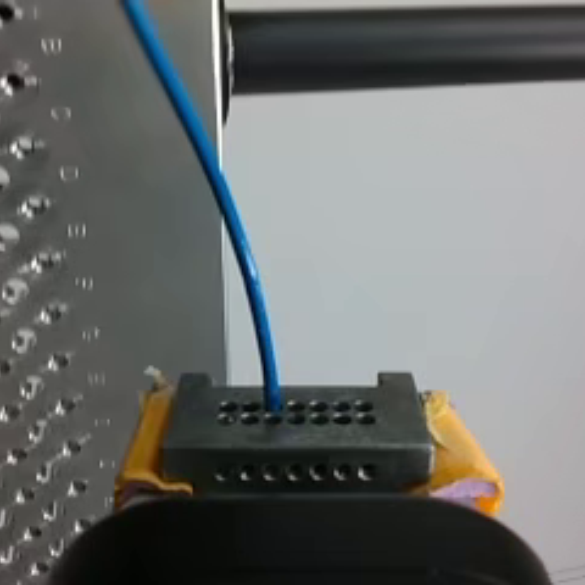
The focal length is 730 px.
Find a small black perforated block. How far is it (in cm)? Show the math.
Position in the image: (347, 437)
Edge pixels: (166, 432), (427, 432)
Size in pixels = 427 − 166 = 261 px
Actual size ≈ 4.0 cm
Depth = focal length × actual size / size in pixels = 730 × 4.0 / 261 = 11.2 cm
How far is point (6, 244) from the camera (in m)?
0.245
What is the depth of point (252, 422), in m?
0.115
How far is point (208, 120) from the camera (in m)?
0.242
